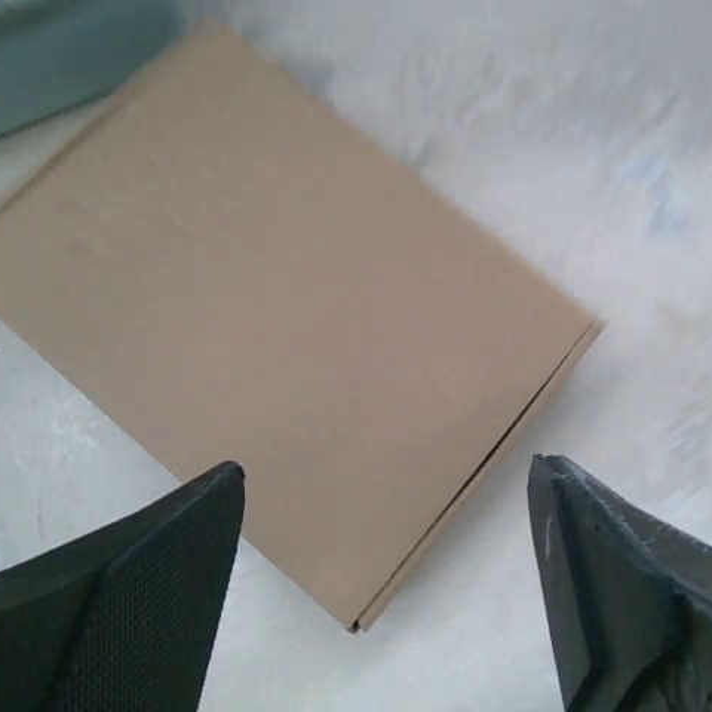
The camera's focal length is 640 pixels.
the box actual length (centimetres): 25
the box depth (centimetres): 30
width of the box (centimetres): 18
